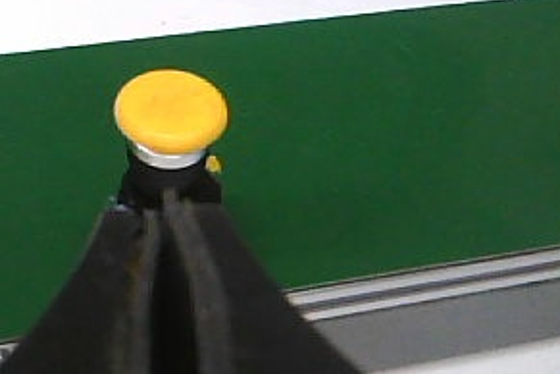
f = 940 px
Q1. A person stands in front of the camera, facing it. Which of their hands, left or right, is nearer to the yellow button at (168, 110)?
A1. right

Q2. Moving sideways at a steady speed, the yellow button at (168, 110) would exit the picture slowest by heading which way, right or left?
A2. right

